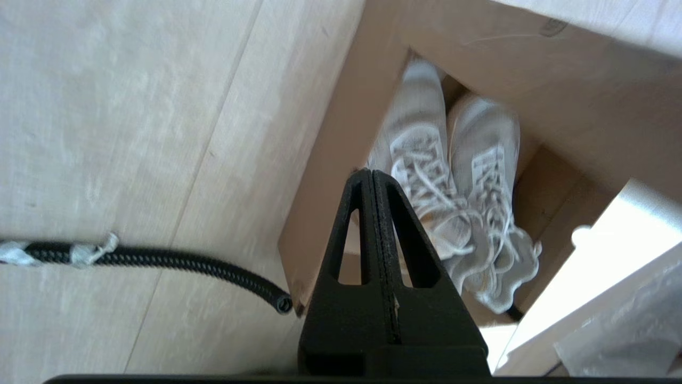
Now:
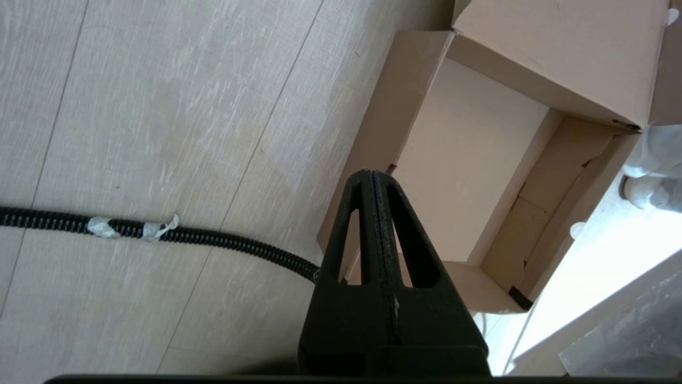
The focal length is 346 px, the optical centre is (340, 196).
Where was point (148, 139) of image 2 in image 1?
[65, 147]
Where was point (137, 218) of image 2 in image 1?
[65, 239]
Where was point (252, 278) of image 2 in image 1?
[214, 294]
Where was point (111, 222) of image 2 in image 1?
[30, 246]
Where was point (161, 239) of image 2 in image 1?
[96, 264]
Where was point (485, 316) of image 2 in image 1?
hidden
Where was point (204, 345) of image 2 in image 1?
[166, 365]
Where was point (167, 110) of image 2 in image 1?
[83, 110]
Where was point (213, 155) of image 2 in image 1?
[152, 162]
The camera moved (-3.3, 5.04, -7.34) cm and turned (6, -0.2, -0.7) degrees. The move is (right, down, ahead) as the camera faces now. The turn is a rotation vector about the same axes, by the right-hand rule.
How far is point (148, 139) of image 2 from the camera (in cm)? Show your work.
In image 1: (65, 147)
Lens distortion: small
Corrected for the turn = (65, 147) rotated by (-6, 0.2, 0.7) degrees = (70, 180)
Shift in x = 70 - 148 = -78 px
Pixels from centre = 70 - 340 = -270 px
Depth = (focal length * move right - pixels from centre * move ahead) / shift = (346 * (-3.3) - (-270) * (-7.34)) / (-78) = (-1141.8 - 1981.8) / (-78) = -3123.6 / (-78) = 40.0 cm
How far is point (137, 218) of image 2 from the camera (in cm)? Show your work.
In image 1: (65, 239)
Lens distortion: small
Corrected for the turn = (65, 239) rotated by (-6, 0.2, 0.7) degrees = (61, 273)
Shift in x = 61 - 137 = -76 px
Pixels from centre = 61 - 340 = -279 px
Depth = (focal length * move right - pixels from centre * move ahead) / shift = (346 * (-3.3) - (-279) * (-7.34)) / (-76) = (-1141.8 - 2047.86) / (-76) = -3189.66 / (-76) = 42.0 cm
